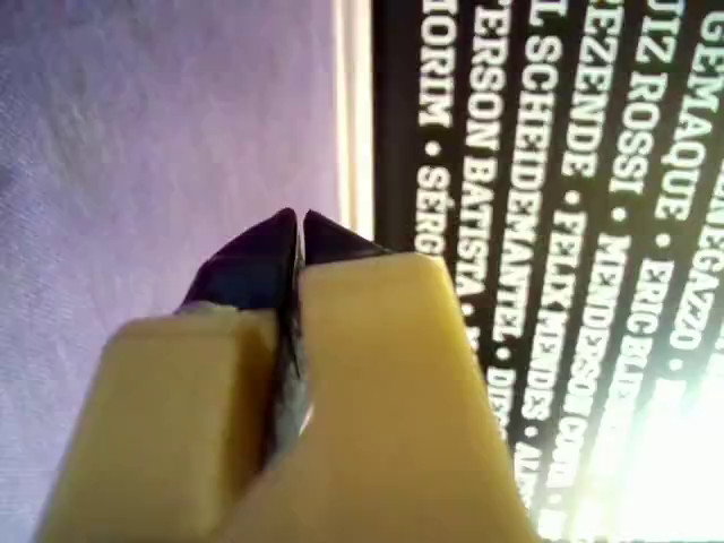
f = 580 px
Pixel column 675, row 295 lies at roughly 0.563 meters from the camera.
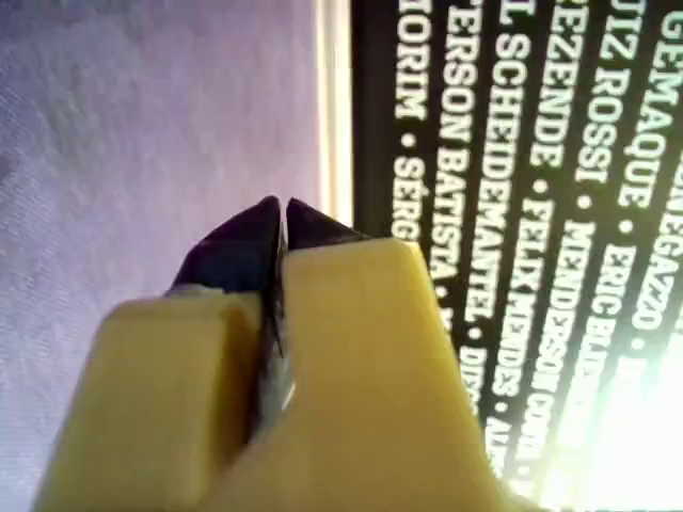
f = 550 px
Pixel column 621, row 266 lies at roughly 0.562 meters from the camera.
